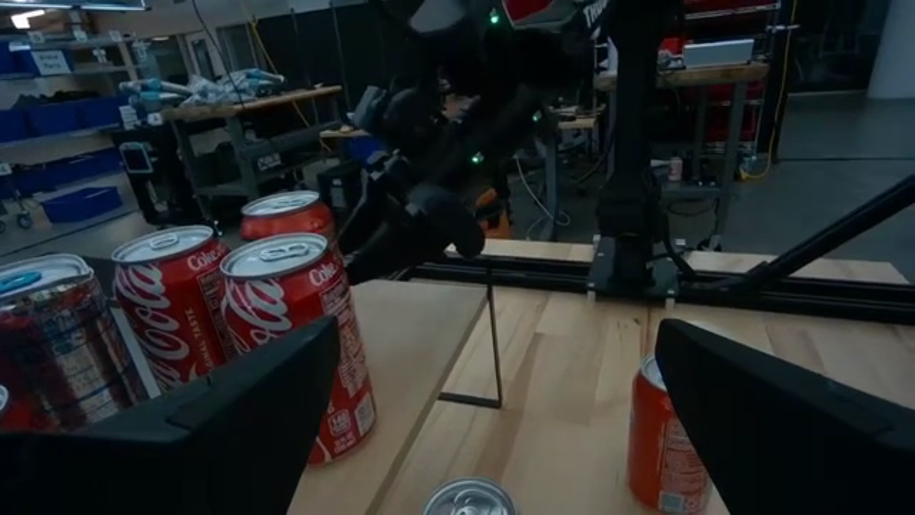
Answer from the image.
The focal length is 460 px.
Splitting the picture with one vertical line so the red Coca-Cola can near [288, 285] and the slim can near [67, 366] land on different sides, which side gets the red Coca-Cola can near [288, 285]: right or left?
right

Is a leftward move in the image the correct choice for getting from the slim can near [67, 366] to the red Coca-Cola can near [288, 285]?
no

